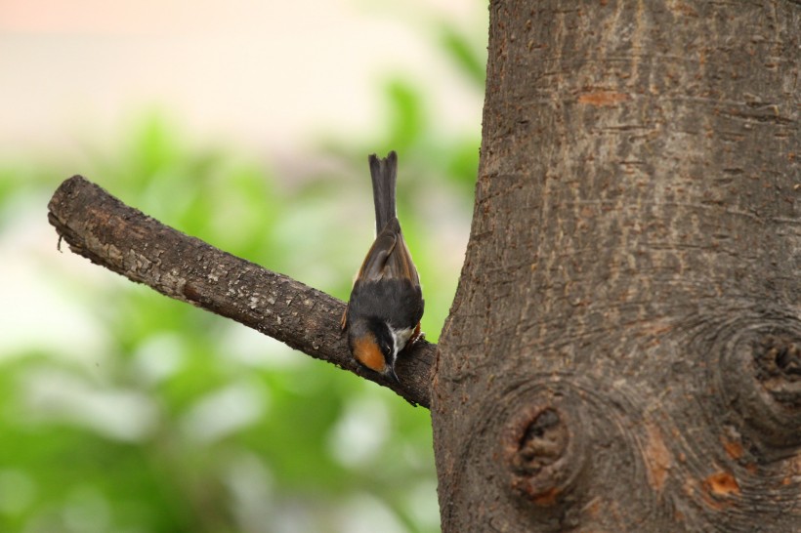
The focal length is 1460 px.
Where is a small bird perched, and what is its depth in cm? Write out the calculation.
Pixel: (385, 284)
Edge pixels: (381, 372), (391, 151)
Size in the image = √((391 - 381)² + (372 - 151)²) = 221 px
Physical size ≈ 9.5 cm
Depth = focal length × physical size / size in the image = 1460 × 9.5 / 221 = 62.8 cm
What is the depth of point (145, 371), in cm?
75.8
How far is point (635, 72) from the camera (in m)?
0.342
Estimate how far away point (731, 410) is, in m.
0.329
